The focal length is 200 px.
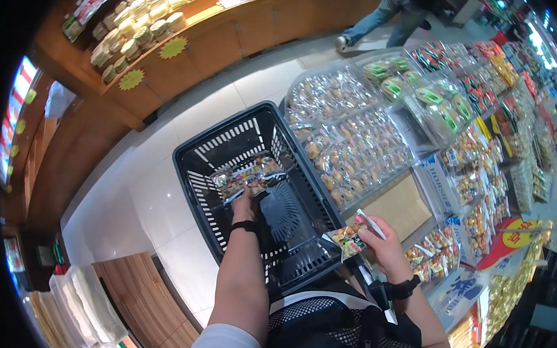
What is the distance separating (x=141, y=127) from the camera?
1.29 meters

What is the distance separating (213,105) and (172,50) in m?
0.54

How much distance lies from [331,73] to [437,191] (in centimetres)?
48.8

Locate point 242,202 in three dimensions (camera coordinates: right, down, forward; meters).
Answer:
(-0.101, 0.078, 0.542)

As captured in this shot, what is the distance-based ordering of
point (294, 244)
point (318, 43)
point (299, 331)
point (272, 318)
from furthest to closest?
1. point (318, 43)
2. point (294, 244)
3. point (272, 318)
4. point (299, 331)

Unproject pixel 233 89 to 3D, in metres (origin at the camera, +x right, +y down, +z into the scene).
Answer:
(-0.349, -0.639, 1.380)

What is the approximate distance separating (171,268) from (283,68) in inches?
67.59

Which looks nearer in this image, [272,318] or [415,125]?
[272,318]

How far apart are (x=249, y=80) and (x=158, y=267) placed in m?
1.53

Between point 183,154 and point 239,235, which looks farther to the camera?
point 183,154

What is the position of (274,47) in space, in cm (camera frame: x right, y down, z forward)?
(-6.1, -105.5, 140.9)

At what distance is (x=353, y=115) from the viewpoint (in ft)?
1.63

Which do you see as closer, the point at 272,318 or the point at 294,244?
the point at 272,318

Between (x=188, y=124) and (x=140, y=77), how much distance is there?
535 mm

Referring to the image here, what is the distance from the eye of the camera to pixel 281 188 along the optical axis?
70.3 centimetres

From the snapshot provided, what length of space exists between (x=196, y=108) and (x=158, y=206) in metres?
0.77

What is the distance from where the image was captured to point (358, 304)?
33.6 cm

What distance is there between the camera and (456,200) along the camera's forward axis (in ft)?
1.22

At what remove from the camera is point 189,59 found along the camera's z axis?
107.0 centimetres

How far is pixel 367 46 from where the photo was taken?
1.42m

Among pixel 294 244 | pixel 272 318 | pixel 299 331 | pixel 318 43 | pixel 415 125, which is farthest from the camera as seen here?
pixel 318 43

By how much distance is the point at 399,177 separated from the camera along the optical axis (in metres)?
0.51

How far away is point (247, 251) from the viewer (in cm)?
39.0
